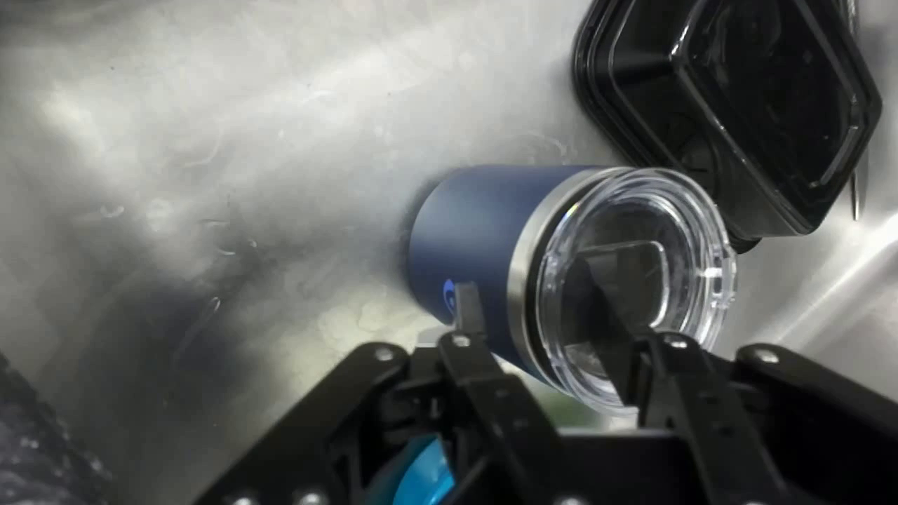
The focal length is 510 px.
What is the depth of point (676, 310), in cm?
20.1
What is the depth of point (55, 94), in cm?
18.9
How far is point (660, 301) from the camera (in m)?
0.197
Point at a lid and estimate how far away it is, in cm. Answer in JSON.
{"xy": [637, 244], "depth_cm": 18.7}
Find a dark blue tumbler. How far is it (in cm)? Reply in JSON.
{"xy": [528, 230], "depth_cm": 18.1}
